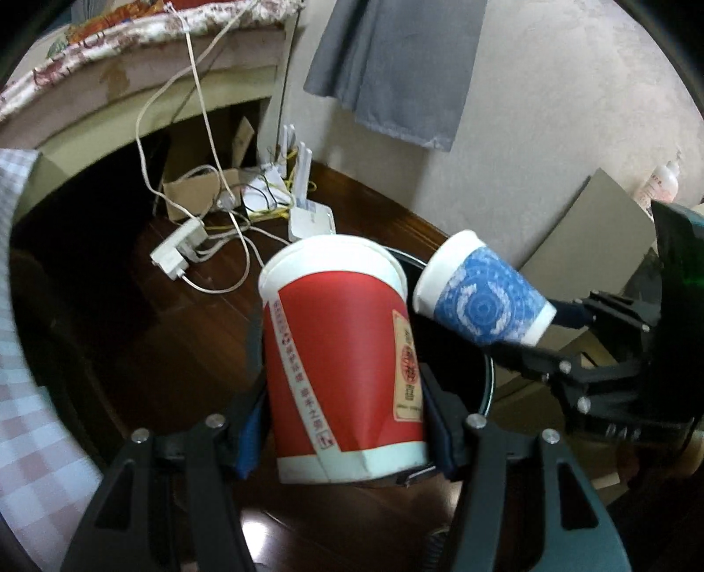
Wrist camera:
From the viewpoint of someone standing in front of the camera but facing away from the lens, on which side, right or left, does the blue cup at (484, 303) sit relative to the red paper cup at (339, 357)? right
Does the blue cup at (484, 303) miss out on being the more distant of it and the red paper cup at (339, 357) from the lens? no
From the camera's view, does putting your hand on the left side of the red paper cup at (339, 357) and pushing move the red paper cup at (339, 357) toward the blue cup at (484, 303)? yes
Say someone nudges the round black trash bin at (484, 374) straight away from the middle of the picture. Would it slide left or right? right
Suppose a cable pulls the blue cup at (484, 303) and the red paper cup at (339, 357) toward the lens at the same speed. Does the blue cup at (484, 303) arrive first? no
